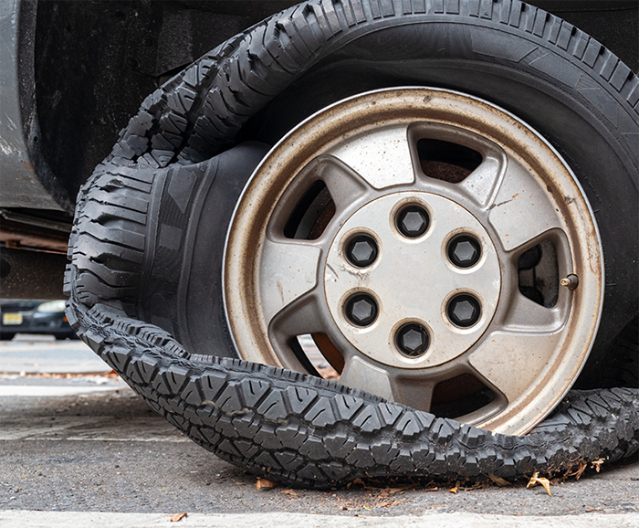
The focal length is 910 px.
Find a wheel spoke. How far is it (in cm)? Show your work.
Position in the image: (521, 208)
Opposite edges: (515, 160), (524, 243)
Span in pixels = √((524 - 515)² + (243 - 160)²) = 83 px
Real span ≈ 9.9 cm
Depth = focal length · real span / span in pixels = 910 · 9.9 / 83 = 108.5 cm
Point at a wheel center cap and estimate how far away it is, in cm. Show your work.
Position in the image: (412, 279)
Opposite edges: (404, 367), (419, 192)
Span in pixels = √((419 - 404)² + (367 - 192)²) = 176 px
Real span ≈ 20.8 cm
Depth = focal length · real span / span in pixels = 910 · 20.8 / 176 = 107.5 cm
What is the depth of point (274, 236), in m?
1.141
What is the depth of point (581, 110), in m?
1.061
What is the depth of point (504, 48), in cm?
106.0
